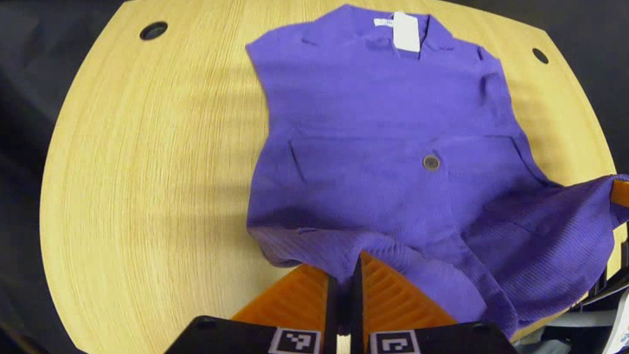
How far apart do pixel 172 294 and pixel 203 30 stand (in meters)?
0.459

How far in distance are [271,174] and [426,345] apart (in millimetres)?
276

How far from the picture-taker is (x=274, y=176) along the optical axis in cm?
32.0

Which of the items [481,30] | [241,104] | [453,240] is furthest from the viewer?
[481,30]

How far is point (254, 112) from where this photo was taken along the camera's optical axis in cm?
34.8

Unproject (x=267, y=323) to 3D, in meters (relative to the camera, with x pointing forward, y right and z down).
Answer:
(0.089, -0.018, 0.062)

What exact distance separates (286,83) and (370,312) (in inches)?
13.59

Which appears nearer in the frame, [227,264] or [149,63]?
[227,264]

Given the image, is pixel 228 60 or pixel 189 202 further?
pixel 228 60

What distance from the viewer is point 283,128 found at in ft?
1.119

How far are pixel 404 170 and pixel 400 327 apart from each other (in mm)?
267

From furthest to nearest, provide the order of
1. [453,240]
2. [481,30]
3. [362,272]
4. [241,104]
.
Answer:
[481,30]
[241,104]
[453,240]
[362,272]

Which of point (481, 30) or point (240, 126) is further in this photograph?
point (481, 30)

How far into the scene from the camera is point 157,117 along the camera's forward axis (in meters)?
0.336

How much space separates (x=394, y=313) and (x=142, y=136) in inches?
14.77

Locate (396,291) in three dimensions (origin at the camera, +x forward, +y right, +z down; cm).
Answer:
(10.9, 3.5, 5.8)

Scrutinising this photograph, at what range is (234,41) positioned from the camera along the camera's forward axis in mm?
386

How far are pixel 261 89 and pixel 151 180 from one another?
0.203 metres

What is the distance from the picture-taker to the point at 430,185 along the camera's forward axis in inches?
12.60

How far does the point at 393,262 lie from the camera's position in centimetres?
15.1

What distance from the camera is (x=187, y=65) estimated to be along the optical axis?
36.7 centimetres

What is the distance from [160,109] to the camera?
0.341m

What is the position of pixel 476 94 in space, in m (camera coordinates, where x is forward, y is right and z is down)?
(0.374, 0.261, -0.147)
